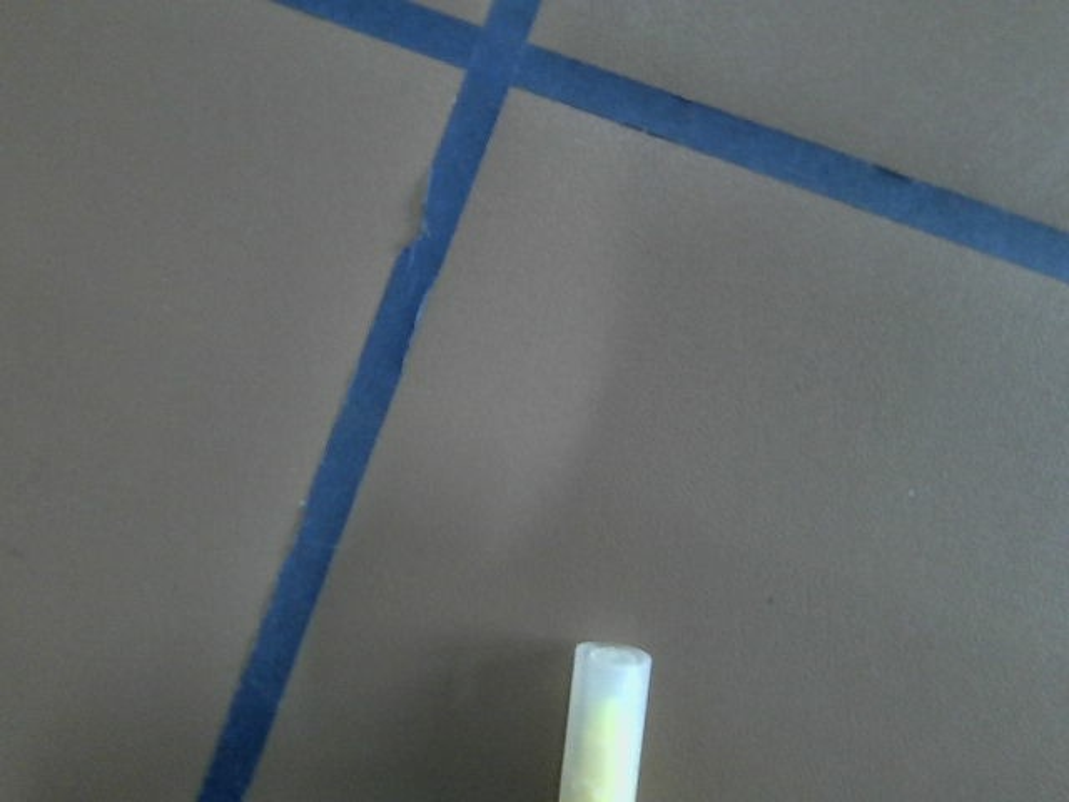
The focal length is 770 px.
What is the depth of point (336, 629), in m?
0.170
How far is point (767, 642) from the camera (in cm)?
16.7
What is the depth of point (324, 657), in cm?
17.0
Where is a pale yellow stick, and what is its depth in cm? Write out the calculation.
Pixel: (608, 720)
Endpoints: (566, 720), (644, 729)
Size in pixels = sqrt((644 - 566)**2 + (729 - 720)**2) = 79 px
Physical size ~ 1.6 cm
Distance = focal length * physical size / size in pixels = 770 * 1.6 / 79 = 15.6 cm
